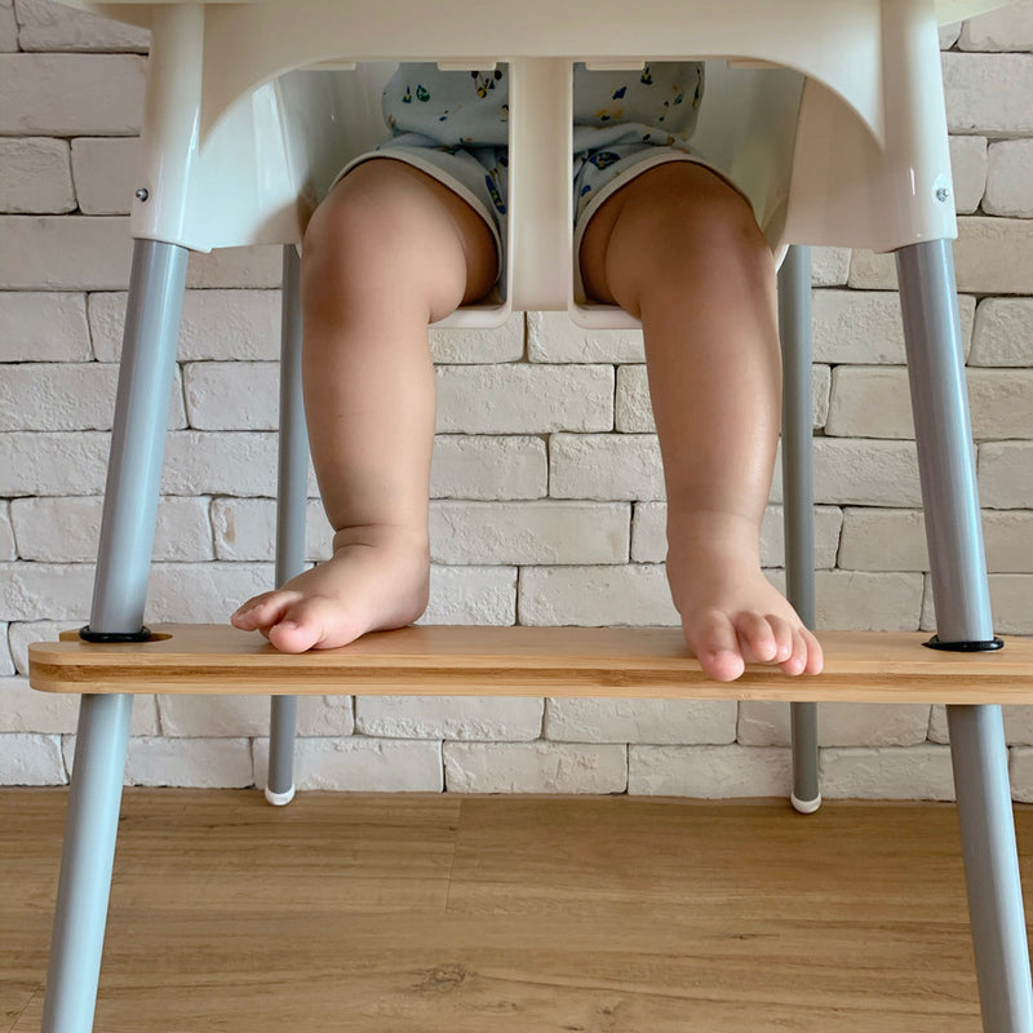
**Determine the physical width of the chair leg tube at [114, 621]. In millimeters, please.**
Approximately 29 mm.

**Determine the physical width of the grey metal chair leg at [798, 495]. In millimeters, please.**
Approximately 24 mm.

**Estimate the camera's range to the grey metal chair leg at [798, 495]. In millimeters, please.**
Approximately 1309 mm.

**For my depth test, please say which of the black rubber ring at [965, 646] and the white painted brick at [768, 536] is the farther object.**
The white painted brick.

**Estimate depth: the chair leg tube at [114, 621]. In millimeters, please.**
Approximately 951 mm.

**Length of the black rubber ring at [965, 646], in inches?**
Approximately 1.8 in.

